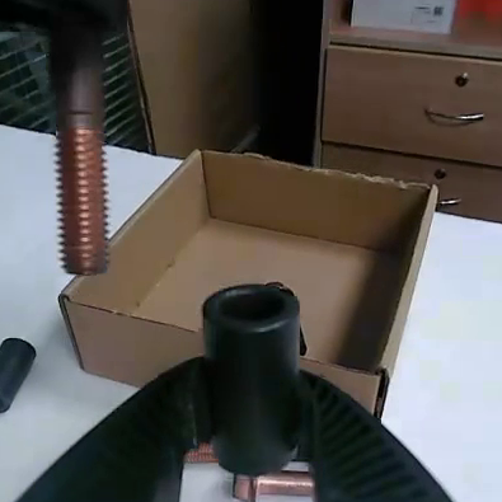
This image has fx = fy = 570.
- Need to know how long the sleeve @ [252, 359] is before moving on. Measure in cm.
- 4.4 cm
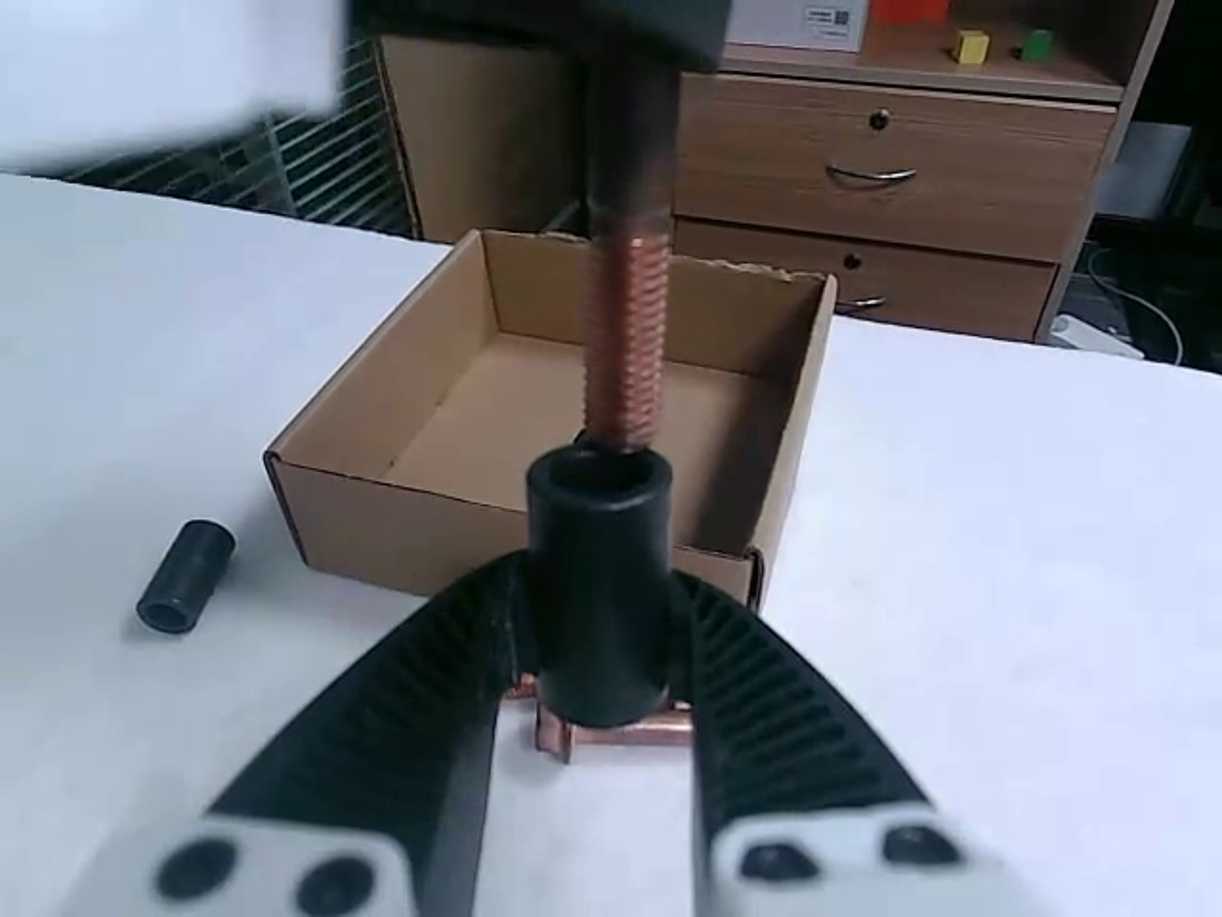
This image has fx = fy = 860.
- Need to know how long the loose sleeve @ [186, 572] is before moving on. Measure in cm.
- 3.9 cm
